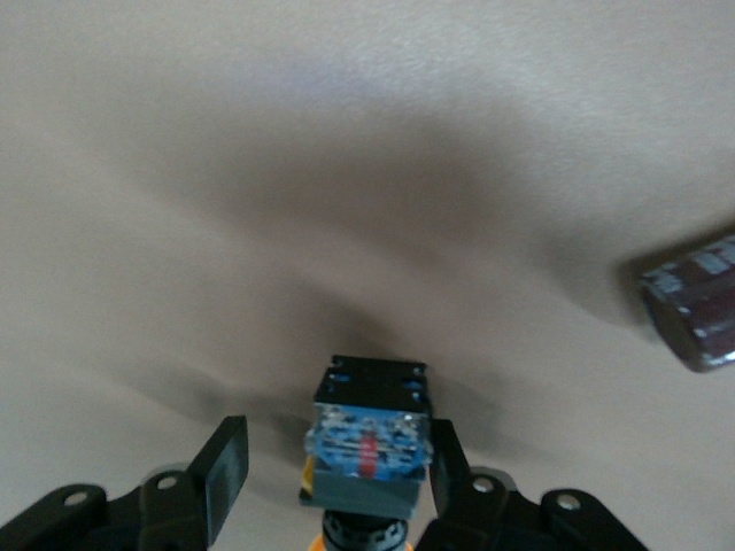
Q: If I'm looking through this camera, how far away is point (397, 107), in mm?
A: 122 mm
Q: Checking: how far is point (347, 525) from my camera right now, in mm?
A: 137 mm
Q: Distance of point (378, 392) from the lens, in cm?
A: 13.0 cm
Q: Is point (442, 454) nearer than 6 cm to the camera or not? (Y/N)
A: N
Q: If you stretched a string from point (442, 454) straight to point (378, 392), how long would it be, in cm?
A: 2.6 cm
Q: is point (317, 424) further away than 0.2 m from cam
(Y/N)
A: N
